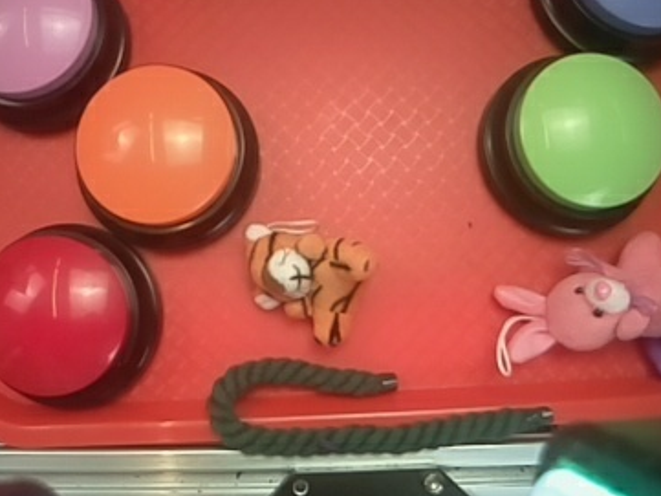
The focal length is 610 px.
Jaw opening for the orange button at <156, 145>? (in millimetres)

79 millimetres

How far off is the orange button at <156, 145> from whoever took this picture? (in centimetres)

25.9 centimetres

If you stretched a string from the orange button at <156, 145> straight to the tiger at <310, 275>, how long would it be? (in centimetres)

8.7 centimetres

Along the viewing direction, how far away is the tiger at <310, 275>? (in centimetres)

26.5 centimetres

